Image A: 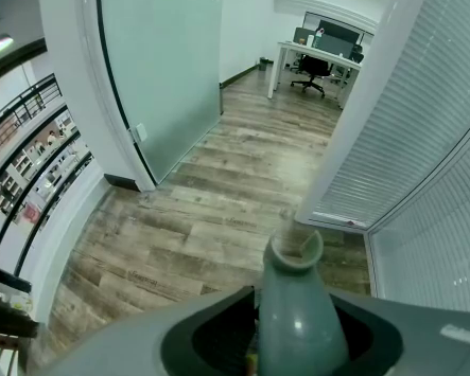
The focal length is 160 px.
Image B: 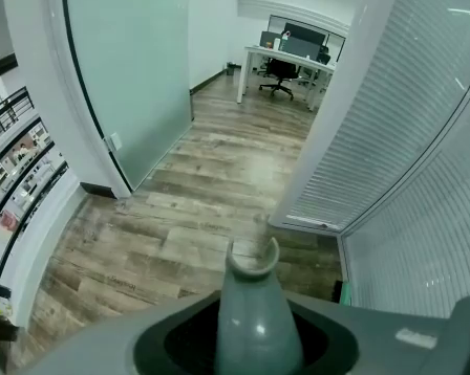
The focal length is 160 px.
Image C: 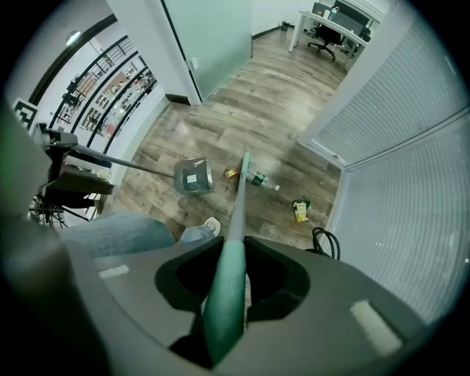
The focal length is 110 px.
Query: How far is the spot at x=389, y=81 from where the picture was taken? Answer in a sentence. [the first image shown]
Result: I'd say 10.7 in.
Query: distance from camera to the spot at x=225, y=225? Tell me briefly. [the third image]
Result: 28.4 in or so.
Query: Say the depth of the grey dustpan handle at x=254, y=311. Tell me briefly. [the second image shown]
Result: About 2.5 in.
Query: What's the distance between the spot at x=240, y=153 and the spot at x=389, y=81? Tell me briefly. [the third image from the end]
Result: Approximately 42.2 in.
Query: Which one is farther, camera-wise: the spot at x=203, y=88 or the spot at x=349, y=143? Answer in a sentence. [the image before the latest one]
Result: The farther one is the spot at x=203, y=88.
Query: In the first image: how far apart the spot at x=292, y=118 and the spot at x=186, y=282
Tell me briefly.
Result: Best guess: 73.4 in.
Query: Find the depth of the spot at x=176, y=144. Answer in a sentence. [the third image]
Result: The spot at x=176, y=144 sits about 32.7 in away.
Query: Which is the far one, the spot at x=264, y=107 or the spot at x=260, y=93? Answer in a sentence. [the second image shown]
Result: The more distant is the spot at x=260, y=93.
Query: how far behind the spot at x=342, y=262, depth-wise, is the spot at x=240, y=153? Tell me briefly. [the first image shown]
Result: 24.2 in farther.
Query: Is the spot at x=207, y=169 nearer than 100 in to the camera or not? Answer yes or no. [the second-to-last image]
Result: yes
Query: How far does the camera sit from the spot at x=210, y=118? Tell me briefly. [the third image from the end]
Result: Maybe 58.0 in.
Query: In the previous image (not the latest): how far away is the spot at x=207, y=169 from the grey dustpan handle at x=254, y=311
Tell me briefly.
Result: Around 45.9 in.
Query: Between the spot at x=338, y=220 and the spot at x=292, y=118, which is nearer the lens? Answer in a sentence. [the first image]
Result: The spot at x=338, y=220 is in front.
